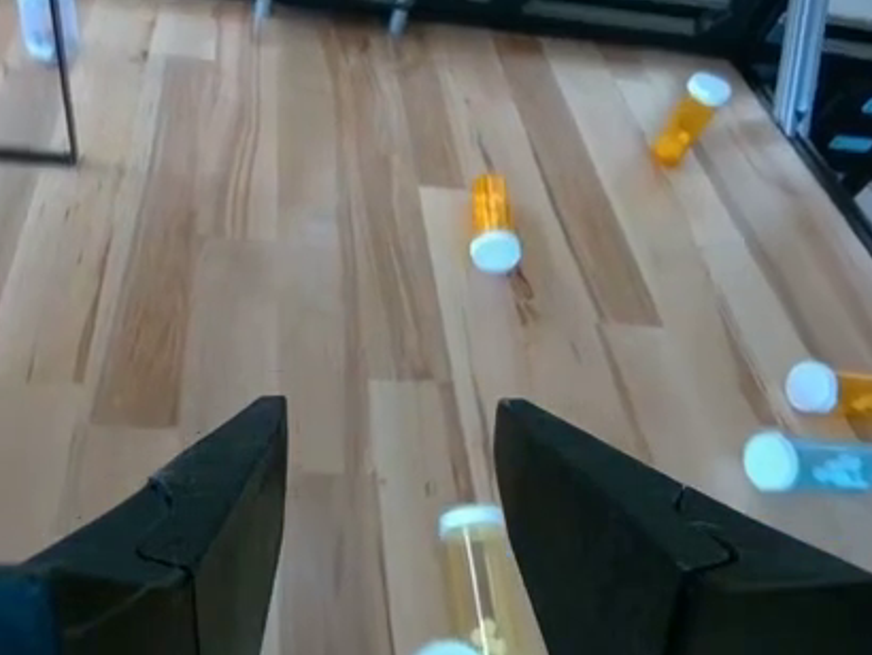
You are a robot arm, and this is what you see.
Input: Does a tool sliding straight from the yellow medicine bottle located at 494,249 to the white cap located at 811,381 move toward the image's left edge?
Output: No.
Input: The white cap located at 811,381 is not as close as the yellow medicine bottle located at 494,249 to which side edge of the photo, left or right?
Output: Left.
